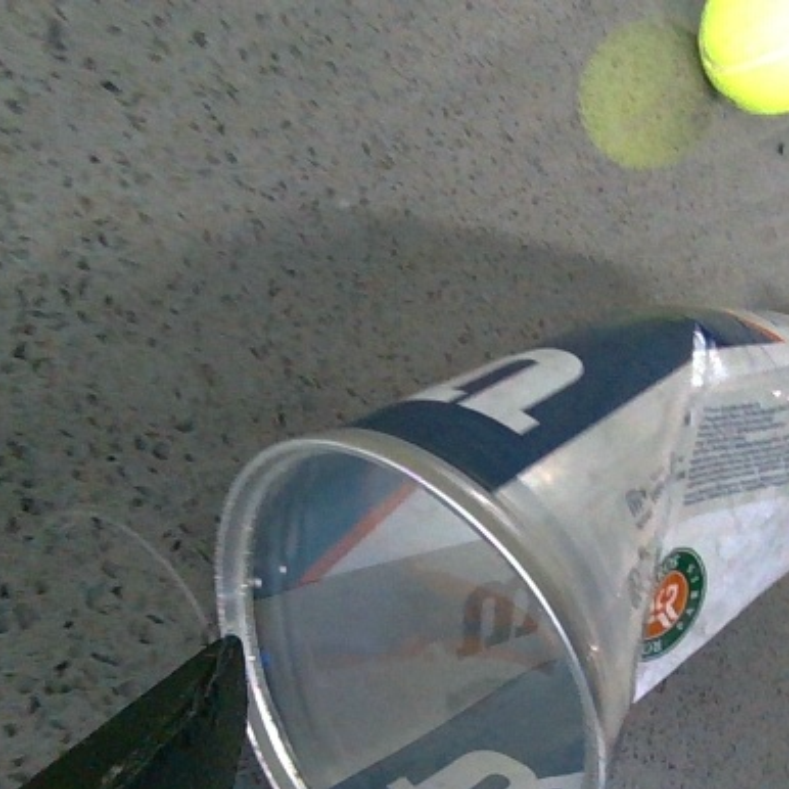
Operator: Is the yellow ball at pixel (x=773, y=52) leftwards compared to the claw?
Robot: No
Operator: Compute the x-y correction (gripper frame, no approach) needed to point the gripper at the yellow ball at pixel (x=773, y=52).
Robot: It's 10.8 centimeters to the right and 6.3 centimeters up.
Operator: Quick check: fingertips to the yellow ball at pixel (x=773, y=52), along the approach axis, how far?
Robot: I'd say 31.2 centimeters.
